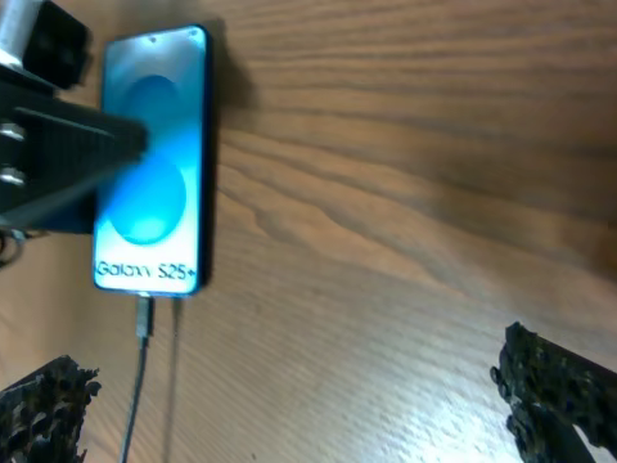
How far is the point at <315, 297> from where the picture was taken?
1. 0.19 metres 2. 0.26 metres
1
how far behind the point at <517, 138>, depth-wise, is the point at <46, 72>?
1. 0.20 metres 2. 0.08 metres 3. 0.13 metres
2
Roughly how far is the point at <205, 315> from the point at <81, 399> in the actual scene?
1. 0.07 metres 2. 0.29 metres 3. 0.14 metres 4. 0.61 metres
3
distance camera the point at <81, 399>
1. 0.05 metres 2. 0.09 metres 3. 0.34 metres 4. 0.18 metres
2
Can you see whether the point at <450, 210> or the point at <205, 315> is farther from the camera?
1. the point at <450, 210> 2. the point at <205, 315>
2
Please tell me the depth of the point at <396, 113> as seen from the camera.
1. 0.17 metres 2. 0.36 metres
1
